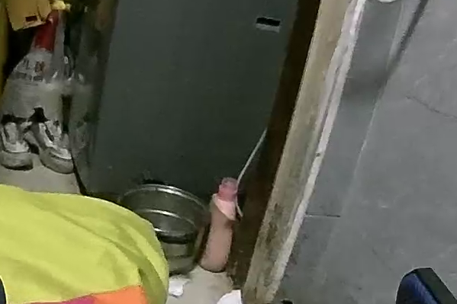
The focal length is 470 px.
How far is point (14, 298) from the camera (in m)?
0.218
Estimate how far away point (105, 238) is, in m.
0.264
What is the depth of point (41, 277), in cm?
23.1
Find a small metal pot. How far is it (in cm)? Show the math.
Location: (178, 219)
Opposite edges: (148, 183), (199, 254)
Apparent size = √((199 - 148)² + (254 - 183)²) = 87 px
True size ≈ 21.6 cm
Depth = focal length × true size / apparent size = 470 × 21.6 / 87 = 116.7 cm
